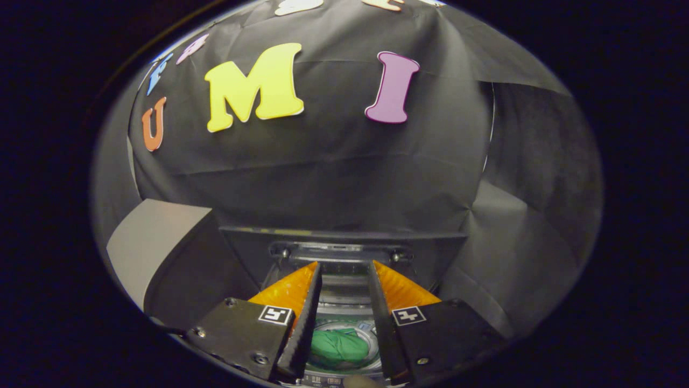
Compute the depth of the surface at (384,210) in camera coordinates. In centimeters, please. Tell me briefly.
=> Roughly 72.5 centimetres from the viewpoint.
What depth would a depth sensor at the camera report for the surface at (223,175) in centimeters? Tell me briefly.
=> About 54.1 centimetres from the camera.
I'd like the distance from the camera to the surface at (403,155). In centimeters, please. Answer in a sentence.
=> The camera is 57.3 centimetres from the surface at (403,155).
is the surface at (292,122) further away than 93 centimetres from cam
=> No
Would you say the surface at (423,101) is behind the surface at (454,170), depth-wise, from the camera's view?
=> No
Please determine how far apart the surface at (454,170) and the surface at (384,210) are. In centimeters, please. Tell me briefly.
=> Estimated: 34.8 centimetres.
